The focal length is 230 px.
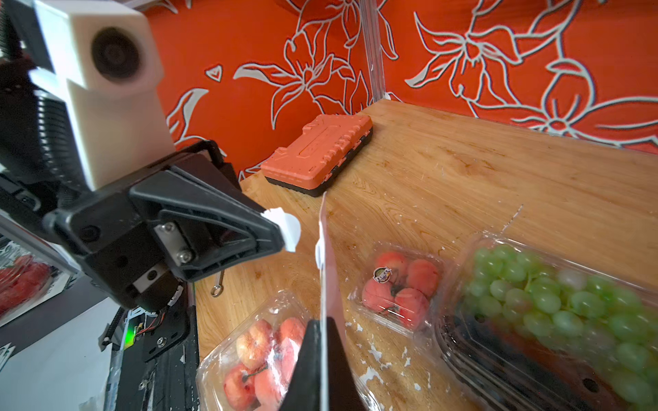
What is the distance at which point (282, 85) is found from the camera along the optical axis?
2.258 feet

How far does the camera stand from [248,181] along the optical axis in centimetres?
67.0

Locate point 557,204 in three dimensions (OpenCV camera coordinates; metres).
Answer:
(0.346, 0.006, 0.337)

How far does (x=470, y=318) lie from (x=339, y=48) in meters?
0.750

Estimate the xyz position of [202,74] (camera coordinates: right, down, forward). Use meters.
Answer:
(-0.303, -0.297, 0.584)

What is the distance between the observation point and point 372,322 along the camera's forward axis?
299 mm

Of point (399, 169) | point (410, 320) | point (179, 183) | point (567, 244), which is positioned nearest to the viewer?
point (179, 183)

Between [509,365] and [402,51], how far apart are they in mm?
737

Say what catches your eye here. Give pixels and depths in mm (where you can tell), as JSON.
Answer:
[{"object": "sheet", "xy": [325, 270]}, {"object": "small peach box", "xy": [398, 284], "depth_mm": 288}]

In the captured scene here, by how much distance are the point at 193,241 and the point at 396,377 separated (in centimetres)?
25.0

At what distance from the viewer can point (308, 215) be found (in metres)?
0.486

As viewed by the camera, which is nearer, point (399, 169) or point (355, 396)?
point (355, 396)

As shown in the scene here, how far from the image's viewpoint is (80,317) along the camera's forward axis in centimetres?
46.9

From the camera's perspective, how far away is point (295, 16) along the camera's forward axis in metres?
0.629

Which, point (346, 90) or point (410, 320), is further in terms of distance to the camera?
point (346, 90)

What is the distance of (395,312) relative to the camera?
0.270 m

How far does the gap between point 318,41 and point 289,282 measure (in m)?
0.646

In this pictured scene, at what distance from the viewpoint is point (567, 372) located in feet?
0.577
